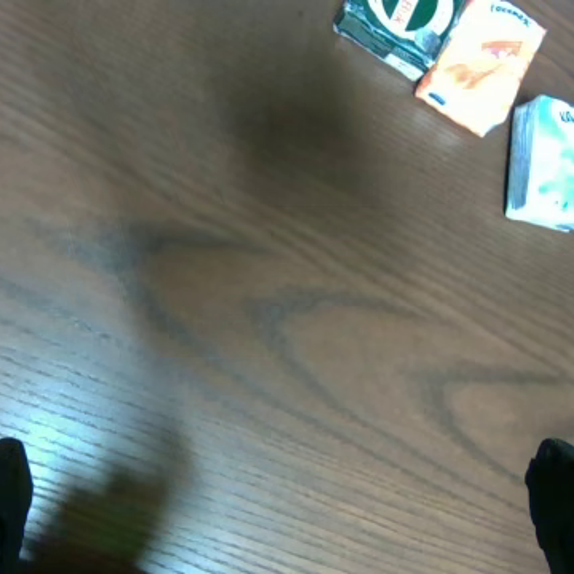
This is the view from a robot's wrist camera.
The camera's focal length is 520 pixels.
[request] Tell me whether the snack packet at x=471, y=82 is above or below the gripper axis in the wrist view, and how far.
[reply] 4.8 cm up
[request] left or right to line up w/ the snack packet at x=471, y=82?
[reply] Right
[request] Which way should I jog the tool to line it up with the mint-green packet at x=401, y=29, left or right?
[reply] Right
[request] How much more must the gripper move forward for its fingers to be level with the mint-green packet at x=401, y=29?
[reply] 25.4 cm
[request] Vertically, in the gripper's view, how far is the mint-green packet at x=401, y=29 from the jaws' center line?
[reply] 7.6 cm up
